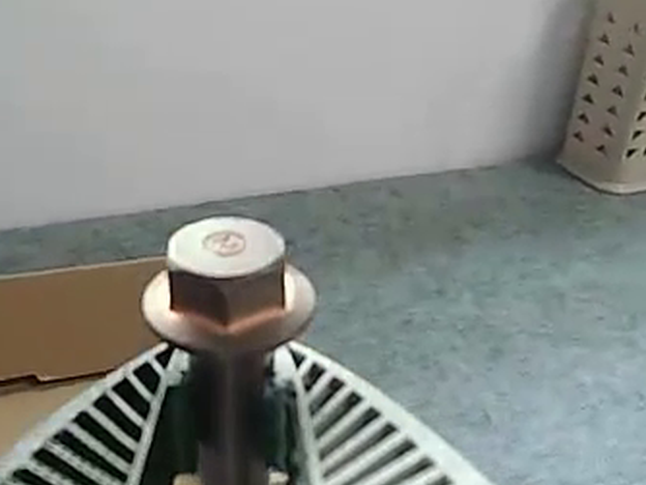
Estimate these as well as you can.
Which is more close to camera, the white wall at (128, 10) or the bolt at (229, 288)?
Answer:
the bolt
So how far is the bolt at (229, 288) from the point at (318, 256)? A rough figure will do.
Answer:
45cm
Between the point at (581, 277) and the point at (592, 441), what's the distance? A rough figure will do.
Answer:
16cm
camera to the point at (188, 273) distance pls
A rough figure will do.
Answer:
11cm
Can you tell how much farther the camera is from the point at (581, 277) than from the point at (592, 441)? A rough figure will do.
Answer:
14cm
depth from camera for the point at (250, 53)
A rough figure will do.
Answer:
56cm
